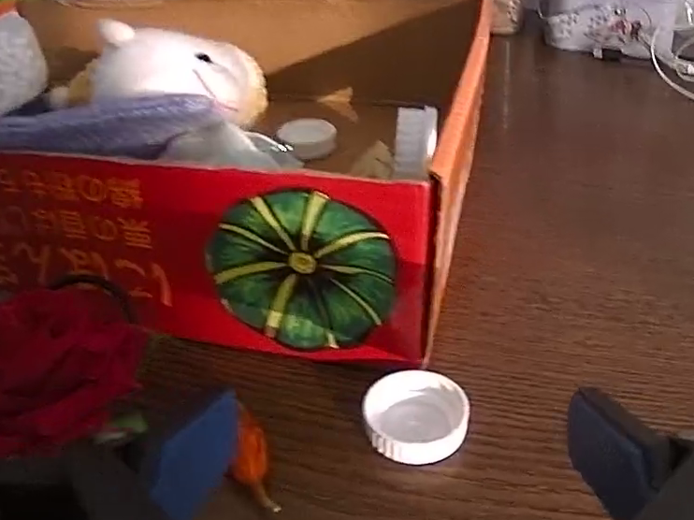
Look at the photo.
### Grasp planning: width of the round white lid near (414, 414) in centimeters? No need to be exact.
3

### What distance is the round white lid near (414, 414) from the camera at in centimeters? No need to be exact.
20

